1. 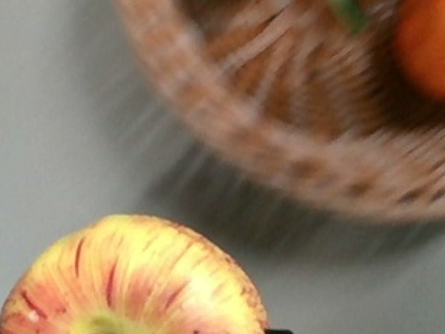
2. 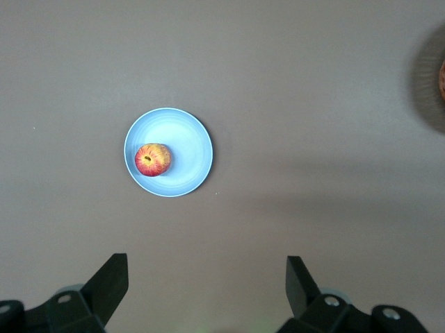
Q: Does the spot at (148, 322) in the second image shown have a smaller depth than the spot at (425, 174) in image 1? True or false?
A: false
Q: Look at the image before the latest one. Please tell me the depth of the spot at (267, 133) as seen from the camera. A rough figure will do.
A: 24 cm
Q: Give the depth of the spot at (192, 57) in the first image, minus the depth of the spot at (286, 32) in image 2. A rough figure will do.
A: -33 cm
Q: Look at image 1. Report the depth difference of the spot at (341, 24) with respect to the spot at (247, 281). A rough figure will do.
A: 16 cm
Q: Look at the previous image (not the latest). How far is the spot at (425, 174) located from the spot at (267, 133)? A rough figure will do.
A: 7 cm
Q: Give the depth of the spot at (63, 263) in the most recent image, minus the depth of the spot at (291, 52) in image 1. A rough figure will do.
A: 37 cm
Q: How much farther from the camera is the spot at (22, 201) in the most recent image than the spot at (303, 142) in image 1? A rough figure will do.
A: 41 cm
